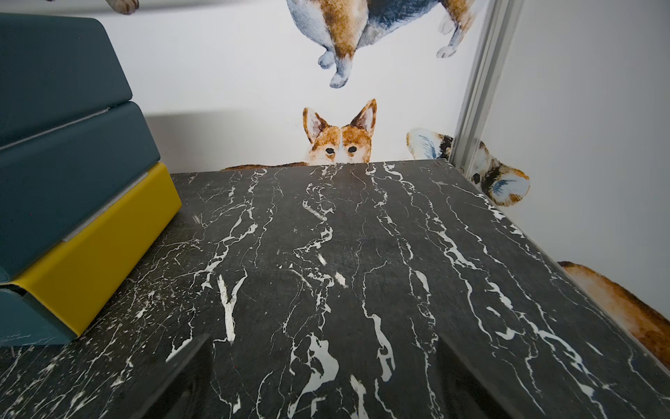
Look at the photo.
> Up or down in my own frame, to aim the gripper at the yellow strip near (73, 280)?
down
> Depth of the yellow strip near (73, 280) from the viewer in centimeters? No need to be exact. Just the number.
21
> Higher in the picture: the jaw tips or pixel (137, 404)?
the jaw tips
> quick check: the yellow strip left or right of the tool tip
left
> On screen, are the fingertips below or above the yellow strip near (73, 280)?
below
